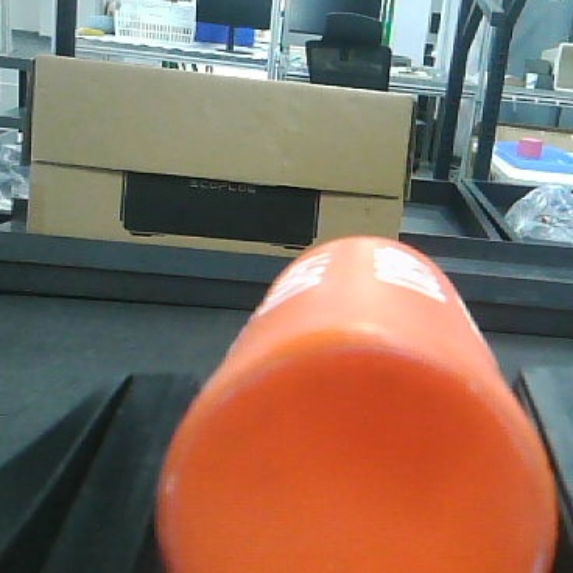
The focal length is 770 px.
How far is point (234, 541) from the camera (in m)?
0.080
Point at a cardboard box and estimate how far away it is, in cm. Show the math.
Pixel: (148, 156)
Opposite edges: (33, 143), (405, 179)
Size in pixels = √((405 - 33)² + (179 - 143)²) = 374 px
Physical size ≈ 44.3 cm
Distance = focal length × physical size / size in pixels = 770 × 44.3 / 374 = 91.2 cm
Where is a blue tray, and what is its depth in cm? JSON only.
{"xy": [556, 161], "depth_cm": 218.8}
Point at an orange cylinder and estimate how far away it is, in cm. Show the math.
Pixel: (355, 464)
Opposite edges: (182, 423), (530, 423)
Size in pixels = 530 - 182 = 348 px
Physical size ≈ 3.8 cm
Distance = focal length × physical size / size in pixels = 770 × 3.8 / 348 = 8.4 cm
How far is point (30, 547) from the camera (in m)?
0.073
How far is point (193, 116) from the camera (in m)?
0.913
